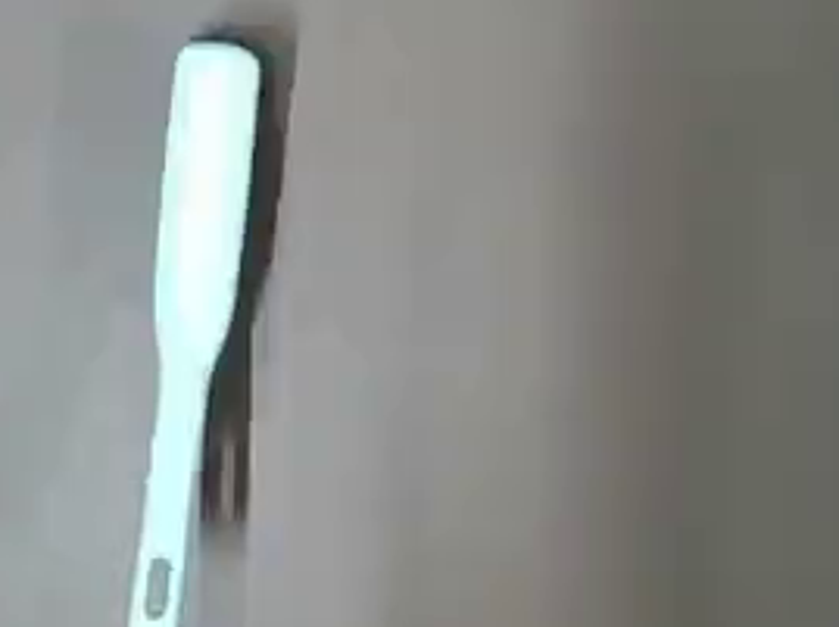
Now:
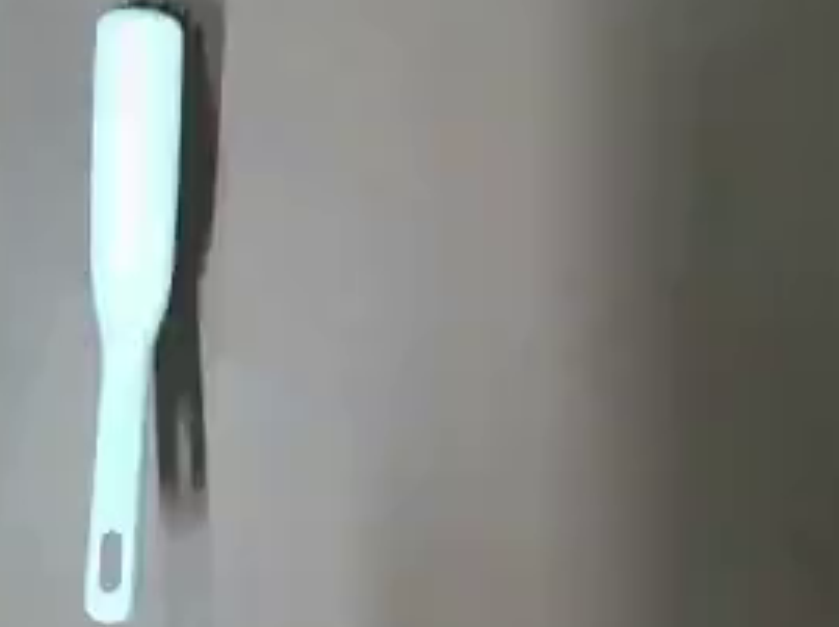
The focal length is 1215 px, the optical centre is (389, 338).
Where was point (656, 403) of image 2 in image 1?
[694, 457]
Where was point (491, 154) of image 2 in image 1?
[548, 205]
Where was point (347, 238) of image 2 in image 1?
[403, 278]
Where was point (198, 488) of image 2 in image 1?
[239, 512]
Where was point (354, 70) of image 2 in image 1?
[420, 115]
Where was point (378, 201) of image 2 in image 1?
[436, 244]
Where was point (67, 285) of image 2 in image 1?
[123, 308]
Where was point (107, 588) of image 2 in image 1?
[152, 614]
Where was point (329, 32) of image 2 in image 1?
[398, 77]
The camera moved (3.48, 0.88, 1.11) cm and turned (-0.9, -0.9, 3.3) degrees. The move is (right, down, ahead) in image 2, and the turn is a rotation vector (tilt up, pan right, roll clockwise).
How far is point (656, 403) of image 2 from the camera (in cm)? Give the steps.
Match in image 1: (694, 457)
Lens distortion: small
With the camera's turn undone = (694, 457) rotated by (0.9, 0.9, -3.3) degrees = (720, 420)
Disparity in x = 720 - 656 = 64 px
Pixels from centre = 720 - 389 = 331 px
Depth = (focal length * move right - pixels from centre * move ahead) / disparity = (1215 * 3.48 - 331 * 1.11) / 64 = (4228.2 - 367.41) / 64 = 3860.79 / 64 = 60.3 cm
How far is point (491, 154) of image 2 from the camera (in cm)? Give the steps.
Match in image 1: (548, 205)
Lens distortion: small
With the camera's turn undone = (548, 205) rotated by (0.9, 0.9, -3.3) degrees = (559, 176)
Disparity in x = 559 - 491 = 68 px
Pixels from centre = 559 - 389 = 170 px
Depth = (focal length * move right - pixels from centre * move ahead) / disparity = (1215 * 3.48 - 170 * 1.11) / 68 = (4228.2 - 188.7) / 68 = 4039.5 / 68 = 59.4 cm
